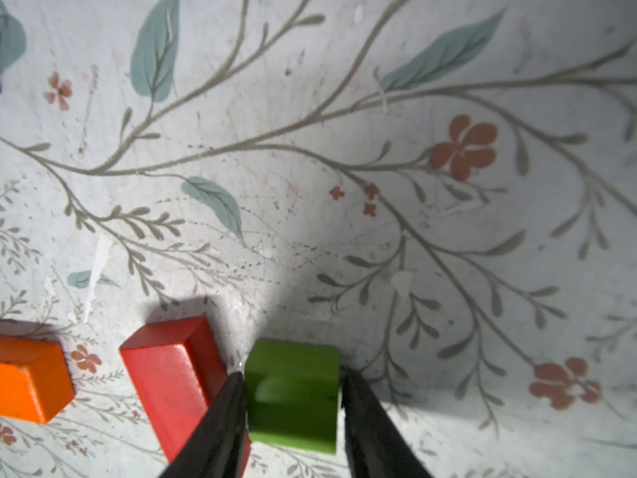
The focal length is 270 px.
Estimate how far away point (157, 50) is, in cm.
7.9
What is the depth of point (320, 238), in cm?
8.4
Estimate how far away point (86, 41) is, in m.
0.082
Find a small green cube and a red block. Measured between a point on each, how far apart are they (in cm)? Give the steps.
Small green cube: pixel (290, 371), depth ~ 8.5 cm
Red block: pixel (170, 355), depth ~ 9.0 cm
Offset in the image plane ~ 4.0 cm
Depth offset = 9.0 - 8.5 = 0.5 cm
Distance = sqrt(offset in the image plane**2 + depth offset**2) = sqrt(4.0**2 + 0.5**2) = 4.0 cm
